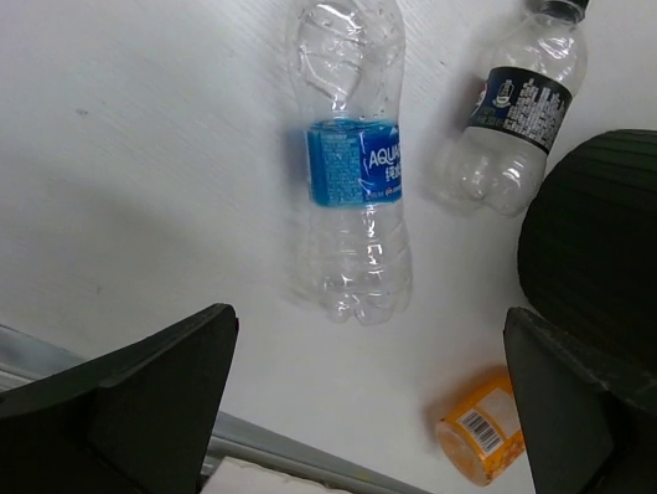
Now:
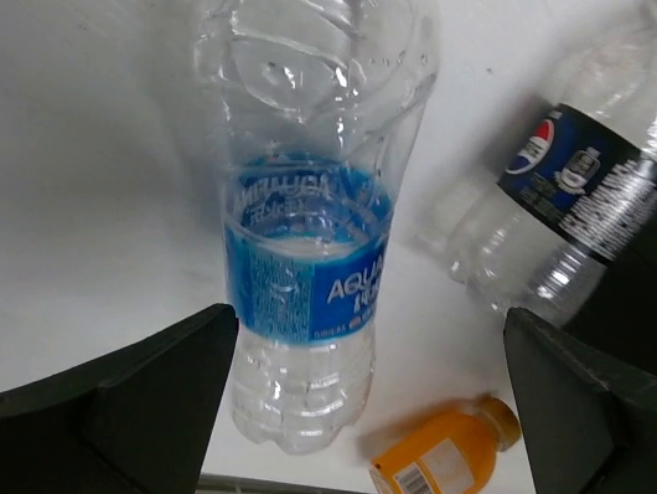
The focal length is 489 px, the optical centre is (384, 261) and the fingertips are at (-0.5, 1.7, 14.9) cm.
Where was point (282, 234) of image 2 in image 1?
[338, 123]
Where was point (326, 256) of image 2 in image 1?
[364, 130]
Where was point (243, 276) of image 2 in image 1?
[320, 162]
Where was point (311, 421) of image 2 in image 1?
[374, 284]
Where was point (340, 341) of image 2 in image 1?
[382, 207]
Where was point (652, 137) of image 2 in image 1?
[542, 65]
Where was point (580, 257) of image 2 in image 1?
[522, 144]
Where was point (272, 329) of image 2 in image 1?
[340, 198]
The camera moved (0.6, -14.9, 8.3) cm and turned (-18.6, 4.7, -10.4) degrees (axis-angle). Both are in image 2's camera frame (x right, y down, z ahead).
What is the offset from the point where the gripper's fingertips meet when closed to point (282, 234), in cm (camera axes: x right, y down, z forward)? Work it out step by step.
Same point in image 1: (338, 123)
Lens distortion: small
Corrected for the turn = (338, 123) rotated by (18.6, -4.7, 10.4) degrees = (332, -87)
Disparity in y = -87 - 234 = -321 px
Pixels from centre = -87 - 261 = -348 px
Depth = (focal length · move down - pixels from centre · move ahead) / disparity = (489 · (-14.9) - (-348) · 8.3) / (-321) = (-7286.1 - (-2888.4)) / (-321) = -4397.7 / (-321) = 13.7 cm
Right of the camera = (x - centre x) · depth / focal length = (282 - 384) · 13.7 / 489 = -2.9 cm
Down from the camera = (y - centre y) · depth / focal length = (234 - 261) · 13.7 / 489 = -0.8 cm
Offset = (right, down, depth) - fingertips = (-2.9, -0.8, 13.7) - (-0.5, 1.7, 14.9) = (-2.4, -2.5, -1.2) cm
Between the fingers? no
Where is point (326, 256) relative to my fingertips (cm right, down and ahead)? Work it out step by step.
Same point in image 1: (364, 130)
Lens distortion: small
Corrected for the turn = (364, 130) rotated by (18.6, -4.7, 10.4) degrees = (361, -70)
Disparity in y = -70 - 256 = -326 px
Pixels from centre = -70 - 261 = -331 px
Depth = (focal length · move down - pixels from centre · move ahead) / disparity = (489 · (-14.9) - (-331) · 8.3) / (-326) = (-7286.1 - (-2747.3)) / (-326) = -4538.8 / (-326) = 13.9 cm
Right of the camera = (x - centre x) · depth / focal length = (326 - 384) · 13.9 / 489 = -1.6 cm
Down from the camera = (y - centre y) · depth / focal length = (256 - 261) · 13.9 / 489 = -0.1 cm
Offset = (right, down, depth) - fingertips = (-1.6, -0.1, 13.9) - (-0.5, 1.7, 14.9) = (-1.1, -1.8, -1.0) cm
Between the fingers? no
